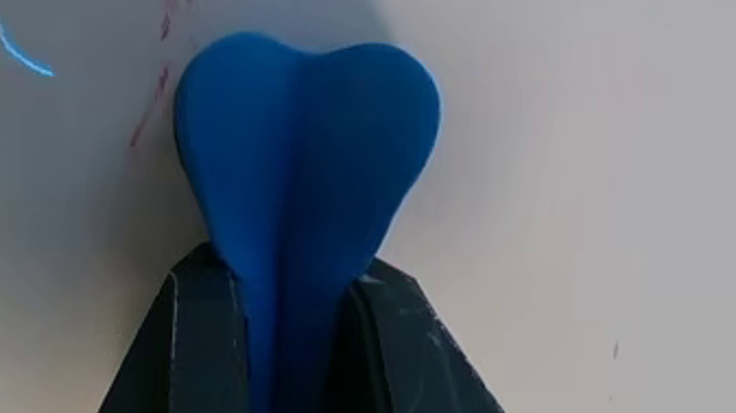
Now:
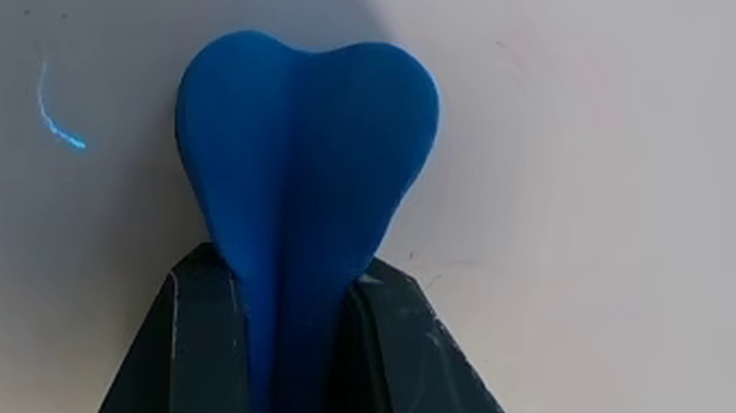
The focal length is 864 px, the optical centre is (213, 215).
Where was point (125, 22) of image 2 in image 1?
out of view
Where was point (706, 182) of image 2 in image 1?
out of view
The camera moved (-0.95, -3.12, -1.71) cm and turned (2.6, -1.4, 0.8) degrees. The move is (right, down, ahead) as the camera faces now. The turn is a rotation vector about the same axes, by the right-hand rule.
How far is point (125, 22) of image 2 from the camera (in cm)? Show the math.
Match in image 1: out of view, so can't triangulate
Depth by eye ~ 14.0 cm
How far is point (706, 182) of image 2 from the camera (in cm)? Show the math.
Match in image 1: out of view, so can't triangulate
Depth by eye ~ 15.3 cm
